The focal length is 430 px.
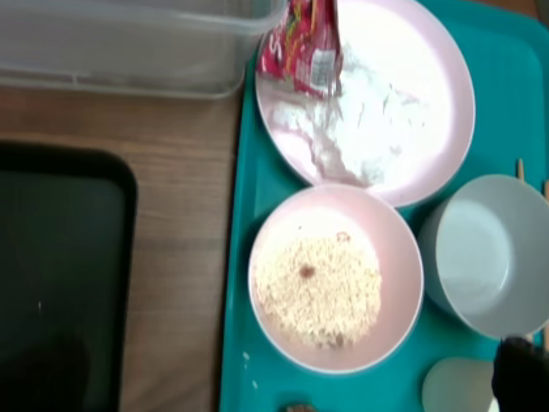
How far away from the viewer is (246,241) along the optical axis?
305 mm

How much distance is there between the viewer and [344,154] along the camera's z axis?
32.4 cm

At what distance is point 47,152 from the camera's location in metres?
0.275

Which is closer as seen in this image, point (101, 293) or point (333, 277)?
point (101, 293)

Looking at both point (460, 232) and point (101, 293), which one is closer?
point (101, 293)

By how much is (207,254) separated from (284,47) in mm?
152

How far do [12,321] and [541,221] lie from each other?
0.386 meters

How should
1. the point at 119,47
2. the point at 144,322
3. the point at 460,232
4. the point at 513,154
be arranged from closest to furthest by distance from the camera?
the point at 119,47
the point at 144,322
the point at 460,232
the point at 513,154

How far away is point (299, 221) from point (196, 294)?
0.088m

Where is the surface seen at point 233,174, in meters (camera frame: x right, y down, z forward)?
(-0.030, -0.023, 0.315)

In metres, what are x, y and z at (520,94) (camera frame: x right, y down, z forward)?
(0.234, -0.106, 0.390)

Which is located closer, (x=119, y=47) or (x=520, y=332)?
(x=119, y=47)

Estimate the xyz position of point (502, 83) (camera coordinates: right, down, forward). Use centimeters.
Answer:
(21.4, -11.5, 38.6)

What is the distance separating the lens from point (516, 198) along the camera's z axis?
33.6 centimetres

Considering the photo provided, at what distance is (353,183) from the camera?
32.5cm

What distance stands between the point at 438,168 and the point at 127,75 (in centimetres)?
24.7

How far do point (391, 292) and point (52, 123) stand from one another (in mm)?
263

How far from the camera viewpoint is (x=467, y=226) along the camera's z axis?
34.9 centimetres

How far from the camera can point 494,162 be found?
0.371 m

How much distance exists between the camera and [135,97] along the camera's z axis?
305mm

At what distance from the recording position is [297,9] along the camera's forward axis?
28.0 cm

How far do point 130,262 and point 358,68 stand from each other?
0.747ft

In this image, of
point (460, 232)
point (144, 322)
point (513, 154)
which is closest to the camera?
point (144, 322)
